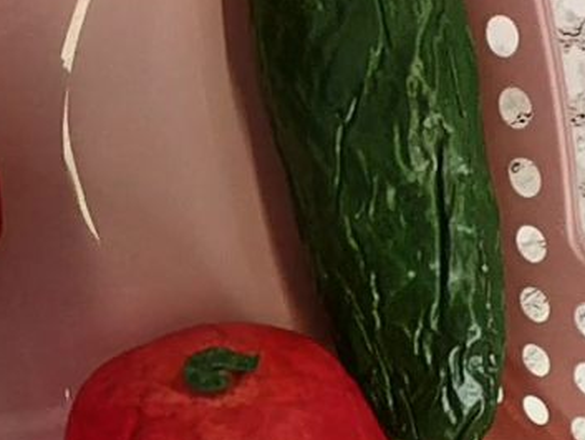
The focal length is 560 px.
- depth of the green cucumber near (368, 132)
- 0.095 m
- Please estimate how far the spot at pixel (572, 336) lies from the green cucumber near (368, 132).
- 0.065 m
- Check whether the spot at pixel (130, 293) lies at a greater depth than the spot at pixel (163, 415).
- yes
